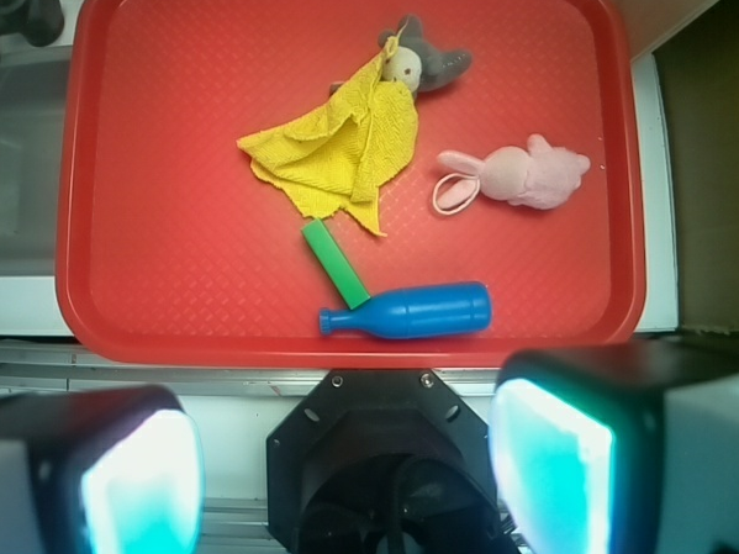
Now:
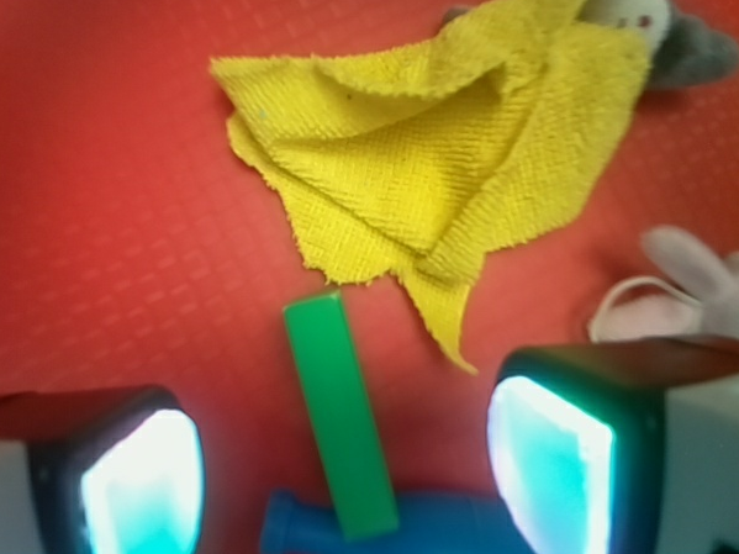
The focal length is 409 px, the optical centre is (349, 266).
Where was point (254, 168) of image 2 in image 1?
[268, 181]
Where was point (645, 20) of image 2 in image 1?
[408, 70]
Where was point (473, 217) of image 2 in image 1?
[362, 173]
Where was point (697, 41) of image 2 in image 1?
[437, 67]
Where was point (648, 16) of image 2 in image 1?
[408, 68]
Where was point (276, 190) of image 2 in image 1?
[281, 188]
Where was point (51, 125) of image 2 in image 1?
[167, 190]
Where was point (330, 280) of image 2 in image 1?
[316, 219]
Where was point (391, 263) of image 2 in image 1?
[339, 203]
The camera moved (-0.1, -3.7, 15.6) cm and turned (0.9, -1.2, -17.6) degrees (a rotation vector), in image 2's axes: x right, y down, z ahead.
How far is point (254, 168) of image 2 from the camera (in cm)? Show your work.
Same point in image 1: (268, 181)
Lens distortion: small
Corrected for the turn = (268, 181) rotated by (-0.9, 1.2, 17.6) degrees = (305, 169)
Shift in x = 305 - 254 = 51 px
Pixels from centre = 305 - 349 = -44 px
Depth = (focal length * move right - pixels from centre * move ahead) / shift = (409 * (-0.1) - (-44) * 15.6) / 51 = (-40.9 - (-686.4)) / 51 = 645.5 / 51 = 12.7 cm
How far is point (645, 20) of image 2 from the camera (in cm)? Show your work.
Same point in image 1: (408, 70)
Lens distortion: too large to triangulate
Estimated depth ≈ 9.7 cm
